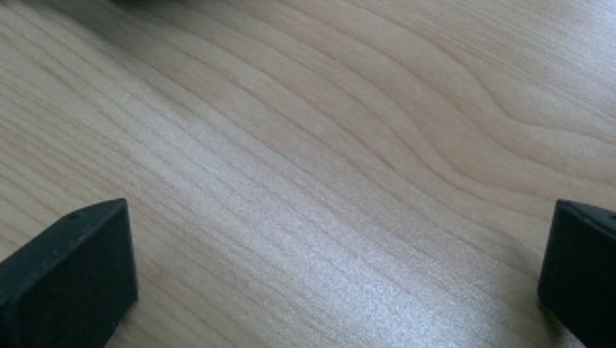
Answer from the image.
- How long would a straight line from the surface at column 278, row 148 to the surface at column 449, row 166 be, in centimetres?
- 4.6 centimetres.
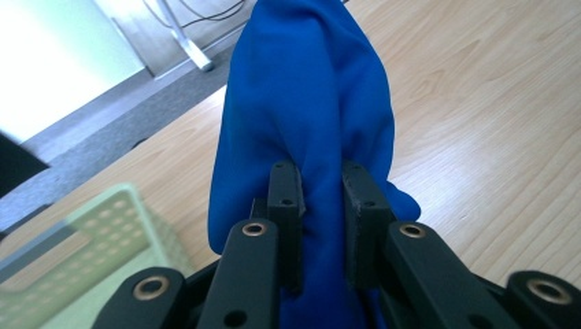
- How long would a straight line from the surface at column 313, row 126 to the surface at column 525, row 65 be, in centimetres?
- 38.2 centimetres.
